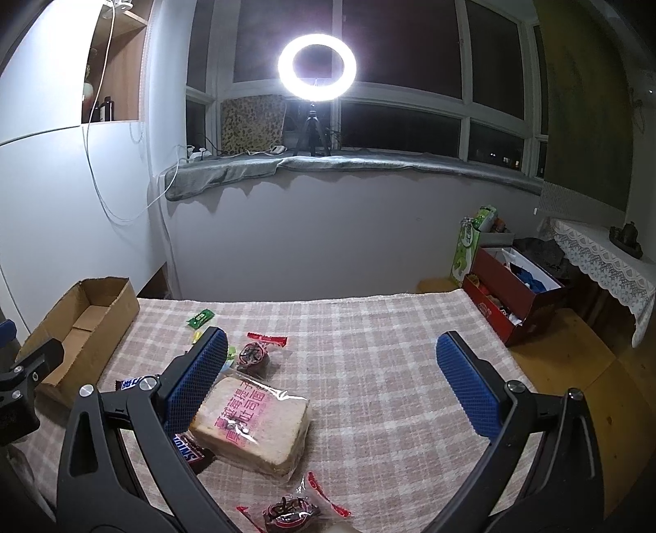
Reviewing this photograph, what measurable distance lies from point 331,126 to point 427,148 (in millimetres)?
616

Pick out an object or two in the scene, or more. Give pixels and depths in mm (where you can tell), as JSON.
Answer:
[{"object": "red box", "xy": [512, 295], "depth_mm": 604}, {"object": "red-wrapped sweet", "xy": [289, 509]}, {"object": "ring light", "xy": [316, 66]}, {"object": "wrapped bread slice", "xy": [252, 422], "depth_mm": 185}, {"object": "green bag", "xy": [468, 250], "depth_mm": 814}]

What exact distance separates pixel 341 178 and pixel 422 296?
45.8cm

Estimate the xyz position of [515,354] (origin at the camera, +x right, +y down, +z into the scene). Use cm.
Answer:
(56.1, 28.6, 57.3)

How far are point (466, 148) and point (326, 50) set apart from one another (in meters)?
1.179

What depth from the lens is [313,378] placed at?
27.9cm

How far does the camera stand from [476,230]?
0.764m

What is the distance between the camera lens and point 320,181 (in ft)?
2.415

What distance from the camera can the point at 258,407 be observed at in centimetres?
20.0

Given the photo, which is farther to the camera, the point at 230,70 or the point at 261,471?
the point at 230,70

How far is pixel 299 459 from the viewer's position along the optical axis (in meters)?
0.184

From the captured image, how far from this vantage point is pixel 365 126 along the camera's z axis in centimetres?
132.3

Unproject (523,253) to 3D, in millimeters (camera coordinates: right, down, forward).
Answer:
(708, -23, 727)

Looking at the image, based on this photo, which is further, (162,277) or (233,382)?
(162,277)

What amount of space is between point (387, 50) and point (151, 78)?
1289 mm

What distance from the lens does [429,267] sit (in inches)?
35.83

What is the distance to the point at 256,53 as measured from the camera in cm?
105.5

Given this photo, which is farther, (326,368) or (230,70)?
(230,70)
